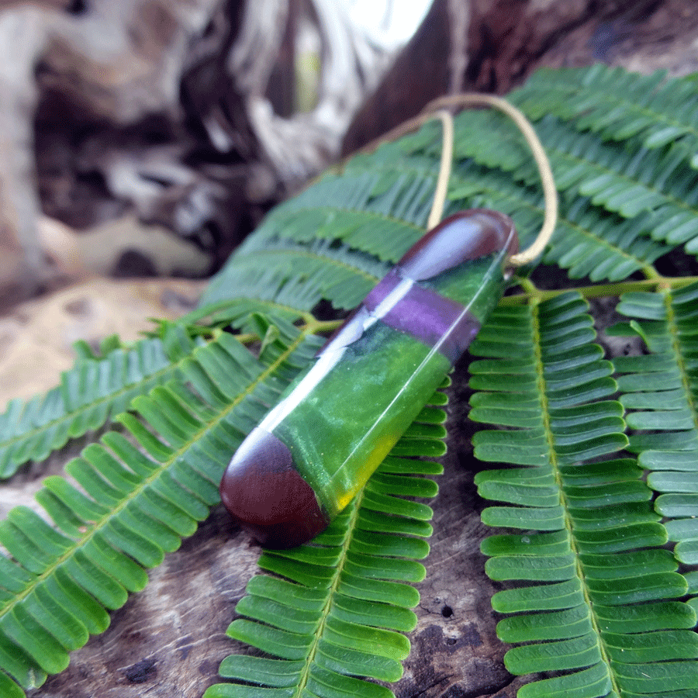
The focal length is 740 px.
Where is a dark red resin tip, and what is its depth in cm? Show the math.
Pixel: (270, 494)
Opposite edges: (240, 446), (301, 542)
Apparent size = √((301 − 240)² + (542 − 446)²) = 114 px
Physical size ≈ 1.2 cm
Distance = focal length × physical size ÷ apparent size = 740 × 1.2 ÷ 114 = 7.8 cm
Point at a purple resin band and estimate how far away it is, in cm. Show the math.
Pixel: (426, 317)
Opposite edges: (373, 289), (471, 340)
Apparent size = √((471 − 373)² + (340 − 289)²) = 110 px
Physical size ≈ 1.3 cm
Distance = focal length × physical size ÷ apparent size = 740 × 1.3 ÷ 110 = 8.7 cm
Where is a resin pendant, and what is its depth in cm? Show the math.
Pixel: (369, 381)
Opposite edges: (250, 530), (502, 214)
Apparent size = √((502 − 250)² + (530 − 214)²) = 404 px
Physical size ≈ 4.7 cm
Distance = focal length × physical size ÷ apparent size = 740 × 4.7 ÷ 404 = 8.6 cm
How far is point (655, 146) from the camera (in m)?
0.103
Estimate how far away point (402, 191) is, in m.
0.119
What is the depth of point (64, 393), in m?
0.105
